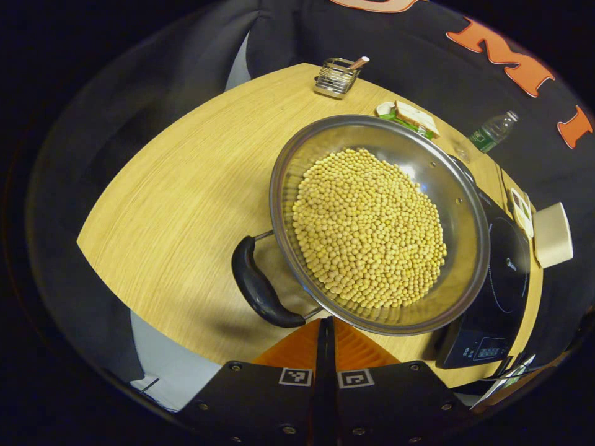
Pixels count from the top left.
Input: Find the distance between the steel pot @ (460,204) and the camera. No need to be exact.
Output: 8 inches.
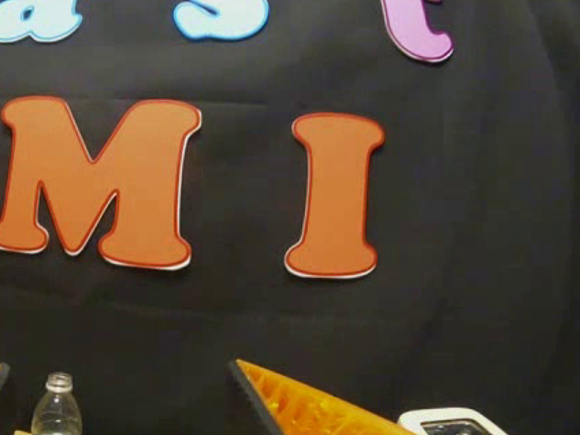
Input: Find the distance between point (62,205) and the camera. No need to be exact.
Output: 25 inches.
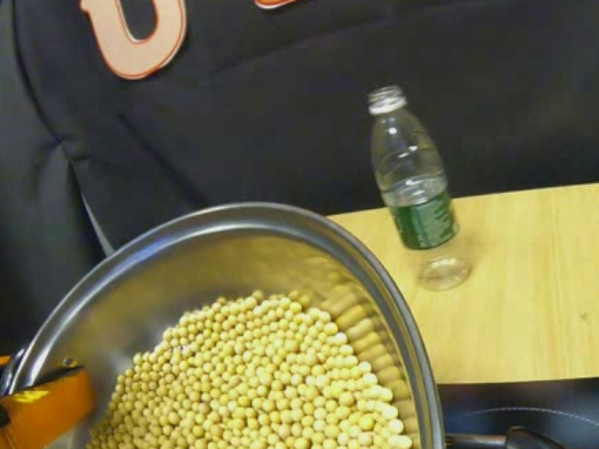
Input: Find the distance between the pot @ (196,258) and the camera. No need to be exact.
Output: 10 inches.
